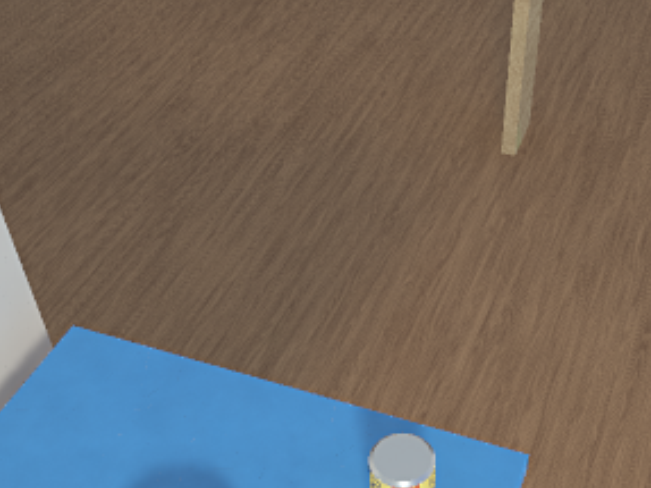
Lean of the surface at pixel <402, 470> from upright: 87 degrees
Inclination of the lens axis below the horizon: 40 degrees
